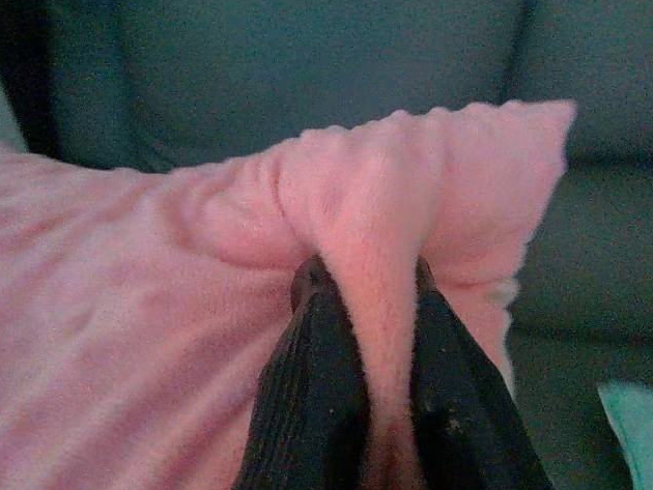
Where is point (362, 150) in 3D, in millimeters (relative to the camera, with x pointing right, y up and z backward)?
(9, 24, -104)

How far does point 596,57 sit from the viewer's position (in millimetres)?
439

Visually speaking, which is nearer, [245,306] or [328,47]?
[245,306]

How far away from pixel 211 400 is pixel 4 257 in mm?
95

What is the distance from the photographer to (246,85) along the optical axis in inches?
18.47

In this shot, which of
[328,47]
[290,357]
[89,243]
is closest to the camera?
[290,357]

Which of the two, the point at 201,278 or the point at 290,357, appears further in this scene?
the point at 201,278

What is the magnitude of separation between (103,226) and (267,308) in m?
0.07

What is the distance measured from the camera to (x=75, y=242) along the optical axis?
0.425 feet

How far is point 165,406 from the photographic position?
8.4 cm

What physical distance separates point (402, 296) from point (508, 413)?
2.3cm

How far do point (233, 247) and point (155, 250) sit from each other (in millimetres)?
23

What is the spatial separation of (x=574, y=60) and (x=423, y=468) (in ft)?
1.69

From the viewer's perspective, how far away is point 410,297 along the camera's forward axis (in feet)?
0.23

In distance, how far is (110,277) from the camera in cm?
11.2

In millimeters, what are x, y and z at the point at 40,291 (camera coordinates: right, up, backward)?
(-80, -13, -117)

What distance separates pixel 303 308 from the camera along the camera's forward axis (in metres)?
0.07

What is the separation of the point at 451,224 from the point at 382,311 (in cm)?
4.9

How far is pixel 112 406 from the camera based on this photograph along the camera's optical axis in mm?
86

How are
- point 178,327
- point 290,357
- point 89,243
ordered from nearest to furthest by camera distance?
point 290,357 → point 178,327 → point 89,243

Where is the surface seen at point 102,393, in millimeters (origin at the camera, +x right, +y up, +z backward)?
(-48, -31, -88)

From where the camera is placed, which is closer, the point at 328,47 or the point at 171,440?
the point at 171,440

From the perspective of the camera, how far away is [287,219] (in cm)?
10.8
